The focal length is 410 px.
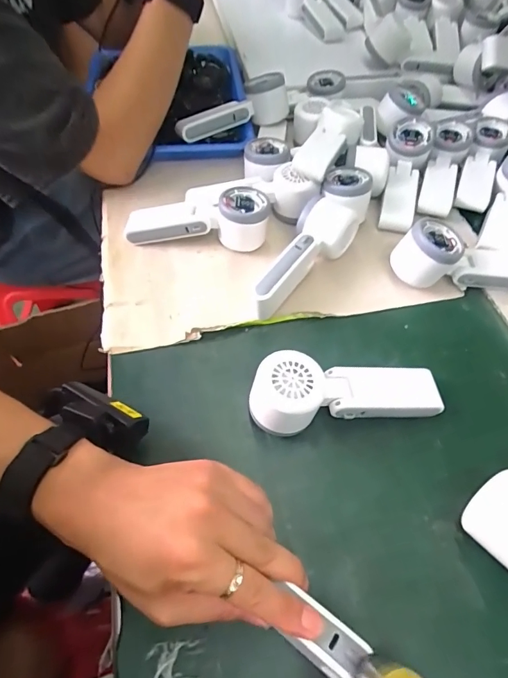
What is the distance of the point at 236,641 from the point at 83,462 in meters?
0.157

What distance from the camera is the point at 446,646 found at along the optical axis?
278 mm

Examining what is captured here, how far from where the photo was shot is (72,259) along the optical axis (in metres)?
0.757

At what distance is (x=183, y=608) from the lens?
24.1cm

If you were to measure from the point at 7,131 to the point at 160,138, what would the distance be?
197mm

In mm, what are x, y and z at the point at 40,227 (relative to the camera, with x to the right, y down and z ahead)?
(-355, -185, 682)

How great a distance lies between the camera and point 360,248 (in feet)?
1.613

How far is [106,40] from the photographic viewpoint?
2.647 feet

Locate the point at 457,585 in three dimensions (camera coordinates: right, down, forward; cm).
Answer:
(14.8, 17.9, 29.8)

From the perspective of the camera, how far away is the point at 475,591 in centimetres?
29.6

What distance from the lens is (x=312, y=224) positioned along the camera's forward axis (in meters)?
0.450

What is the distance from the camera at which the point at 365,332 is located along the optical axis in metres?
0.427

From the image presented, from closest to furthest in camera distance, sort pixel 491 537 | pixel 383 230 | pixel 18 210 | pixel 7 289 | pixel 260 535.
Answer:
pixel 260 535 < pixel 491 537 < pixel 383 230 < pixel 18 210 < pixel 7 289

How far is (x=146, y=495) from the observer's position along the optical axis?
24.7 cm

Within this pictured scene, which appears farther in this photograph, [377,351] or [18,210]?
[18,210]

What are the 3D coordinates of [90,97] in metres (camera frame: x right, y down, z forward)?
(-0.193, -0.284, 0.484)

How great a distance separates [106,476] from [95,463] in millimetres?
15

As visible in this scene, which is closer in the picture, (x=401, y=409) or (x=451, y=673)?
(x=451, y=673)

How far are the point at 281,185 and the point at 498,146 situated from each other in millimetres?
327

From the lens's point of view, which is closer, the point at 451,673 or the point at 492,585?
the point at 451,673

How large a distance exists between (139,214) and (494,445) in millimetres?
447

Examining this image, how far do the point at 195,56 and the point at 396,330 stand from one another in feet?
2.118

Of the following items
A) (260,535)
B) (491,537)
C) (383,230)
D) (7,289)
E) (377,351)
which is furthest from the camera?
(7,289)
